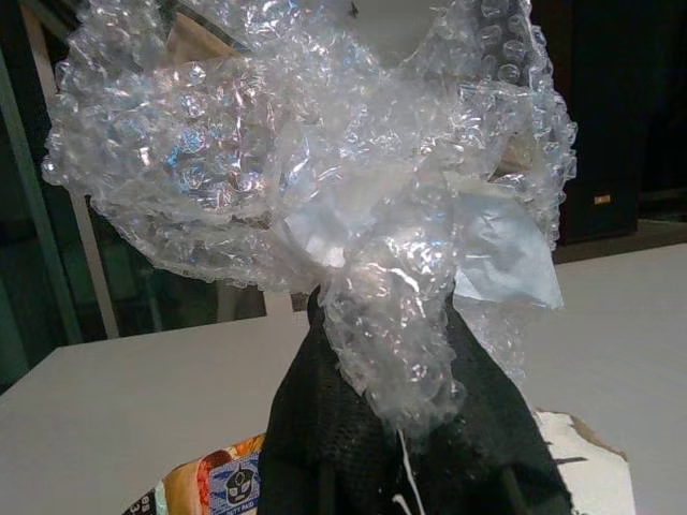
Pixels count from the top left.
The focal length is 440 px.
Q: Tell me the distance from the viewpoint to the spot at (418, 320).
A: 6.5cm
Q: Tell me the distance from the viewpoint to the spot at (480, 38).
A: 9.7cm
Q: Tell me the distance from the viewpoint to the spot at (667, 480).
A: 27.7cm
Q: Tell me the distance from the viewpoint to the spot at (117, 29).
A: 10.0cm
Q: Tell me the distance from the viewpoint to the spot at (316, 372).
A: 6.6cm
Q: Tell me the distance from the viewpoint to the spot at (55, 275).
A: 122.4cm
